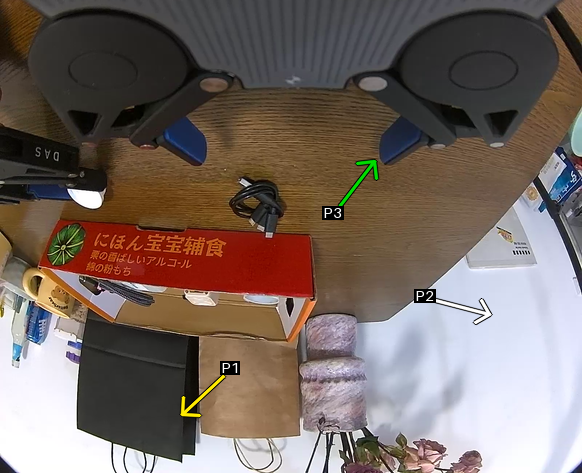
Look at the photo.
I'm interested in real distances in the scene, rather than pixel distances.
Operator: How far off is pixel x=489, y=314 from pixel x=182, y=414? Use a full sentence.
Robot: The estimated distance from pixel x=489, y=314 to pixel x=182, y=414 is 87.2 centimeters.
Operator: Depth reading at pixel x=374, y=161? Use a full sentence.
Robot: Pixel x=374, y=161 appears at a camera distance of 20.2 centimeters.
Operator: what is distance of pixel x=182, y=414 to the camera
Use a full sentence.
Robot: In this image, the depth of pixel x=182, y=414 is roughly 38.8 centimeters.
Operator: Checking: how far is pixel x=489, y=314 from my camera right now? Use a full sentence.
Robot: Pixel x=489, y=314 lies at roughly 65.8 centimeters from the camera.
